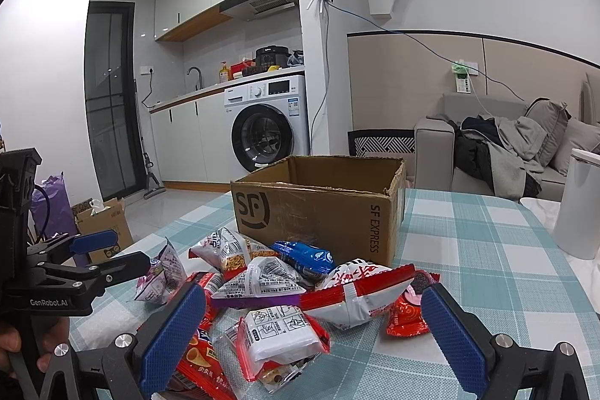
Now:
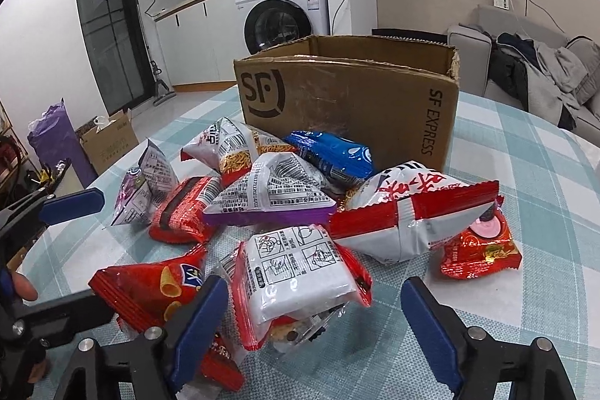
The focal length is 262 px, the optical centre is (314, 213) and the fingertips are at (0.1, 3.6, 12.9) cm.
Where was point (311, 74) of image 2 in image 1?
[288, 197]
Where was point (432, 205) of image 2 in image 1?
[367, 285]
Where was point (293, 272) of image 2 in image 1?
[278, 332]
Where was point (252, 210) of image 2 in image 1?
[248, 296]
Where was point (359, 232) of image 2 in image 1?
[320, 306]
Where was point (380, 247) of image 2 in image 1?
[335, 316]
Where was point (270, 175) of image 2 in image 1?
[261, 272]
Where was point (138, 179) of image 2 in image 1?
[157, 268]
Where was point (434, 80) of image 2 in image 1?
[372, 198]
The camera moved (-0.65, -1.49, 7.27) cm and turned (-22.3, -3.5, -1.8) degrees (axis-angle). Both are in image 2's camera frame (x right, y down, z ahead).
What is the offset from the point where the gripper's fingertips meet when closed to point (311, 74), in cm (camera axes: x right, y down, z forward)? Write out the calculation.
In image 1: (288, 197)
Lens distortion: too large to triangulate
Depth ≈ 18.0 cm
Right of the camera ≈ -0.2 cm
Down from the camera ≈ -10.6 cm
From the fingertips = (right, down, depth) − fingertips = (-0.2, -10.6, 18.0) − (0.1, 3.6, 12.9) = (-0.3, -14.2, 5.1) cm
Is that point where the fingertips would close? no
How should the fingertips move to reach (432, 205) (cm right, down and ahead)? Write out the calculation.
In image 1: (367, 285)
Lens distortion: too large to triangulate
Depth ≈ 11.7 cm
Right of the camera ≈ 5.7 cm
Down from the camera ≈ -0.4 cm
From the fingertips = (right, down, depth) − fingertips = (5.7, -0.4, 11.7) − (0.1, 3.6, 12.9) = (5.6, -4.0, -1.2) cm
Is that point where the fingertips would close? no
